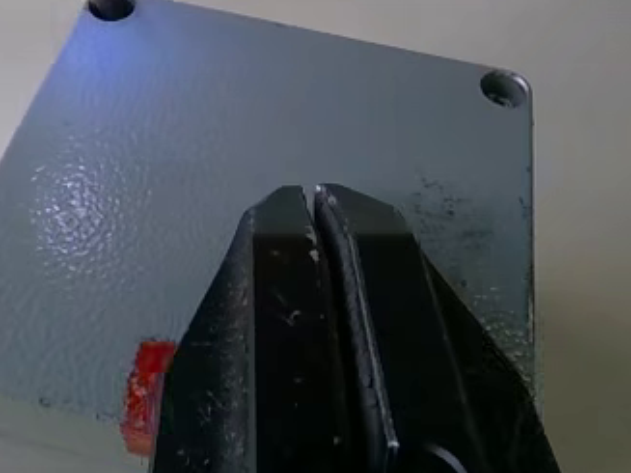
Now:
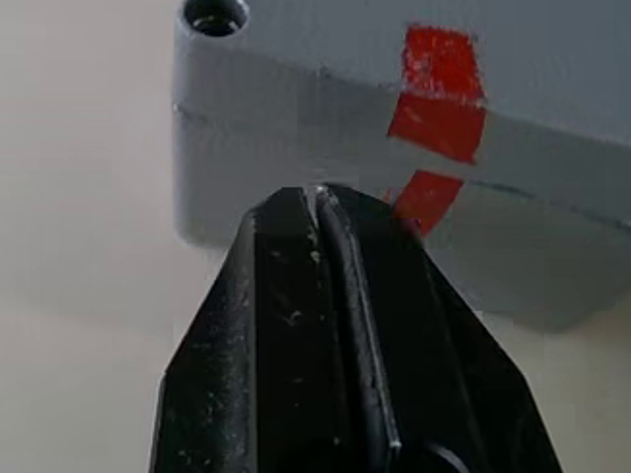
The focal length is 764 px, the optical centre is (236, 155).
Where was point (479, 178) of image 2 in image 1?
hidden
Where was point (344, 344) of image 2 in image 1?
on the gripper
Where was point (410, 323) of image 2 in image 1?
on the gripper
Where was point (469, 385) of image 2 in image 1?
on the gripper
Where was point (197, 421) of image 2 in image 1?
on the gripper
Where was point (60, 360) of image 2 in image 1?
out of view
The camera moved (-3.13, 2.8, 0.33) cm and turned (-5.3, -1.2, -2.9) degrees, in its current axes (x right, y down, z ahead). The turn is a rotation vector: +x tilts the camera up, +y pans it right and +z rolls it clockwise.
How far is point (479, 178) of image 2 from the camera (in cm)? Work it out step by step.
In image 1: hidden, so can't triangulate
Depth ≈ 10.2 cm
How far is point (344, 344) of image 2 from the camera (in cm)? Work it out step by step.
In image 1: it moves with the camera, so can't triangulate
Depth ≈ 6.9 cm
